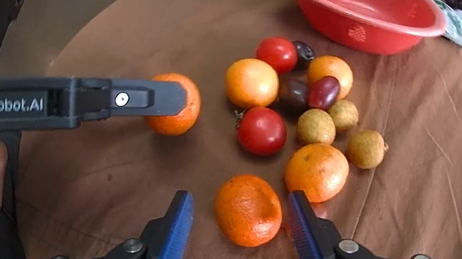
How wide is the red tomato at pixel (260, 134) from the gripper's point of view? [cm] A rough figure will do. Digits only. 3
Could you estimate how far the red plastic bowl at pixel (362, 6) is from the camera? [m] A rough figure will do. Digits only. 0.30
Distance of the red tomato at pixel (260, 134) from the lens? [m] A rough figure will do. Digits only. 0.16
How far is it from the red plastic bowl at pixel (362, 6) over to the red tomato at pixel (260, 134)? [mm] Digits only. 272
